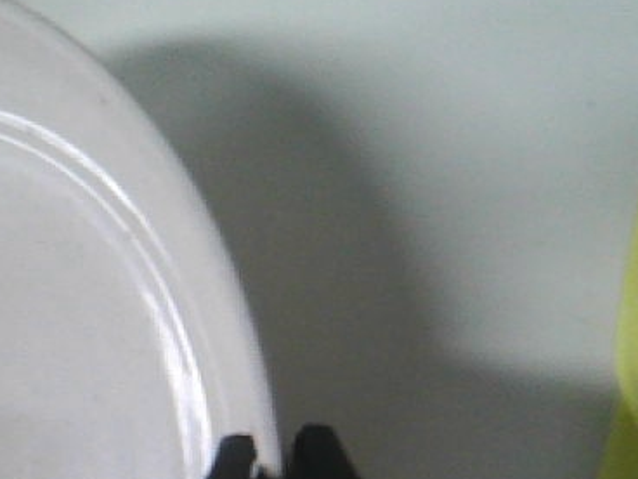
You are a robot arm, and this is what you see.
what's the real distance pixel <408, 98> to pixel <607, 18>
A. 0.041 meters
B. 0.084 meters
A

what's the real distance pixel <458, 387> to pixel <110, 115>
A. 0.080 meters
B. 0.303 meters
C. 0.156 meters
A

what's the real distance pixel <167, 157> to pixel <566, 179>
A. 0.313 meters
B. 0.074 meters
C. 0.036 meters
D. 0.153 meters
B

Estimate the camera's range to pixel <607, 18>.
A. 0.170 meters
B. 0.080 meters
A

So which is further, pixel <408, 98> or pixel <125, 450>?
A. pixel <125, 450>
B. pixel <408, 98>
B

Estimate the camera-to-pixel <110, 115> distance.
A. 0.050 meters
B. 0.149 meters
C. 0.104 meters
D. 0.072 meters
B

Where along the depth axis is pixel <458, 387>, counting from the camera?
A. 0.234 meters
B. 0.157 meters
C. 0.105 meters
B

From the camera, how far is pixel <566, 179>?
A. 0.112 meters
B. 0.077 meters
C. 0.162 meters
C

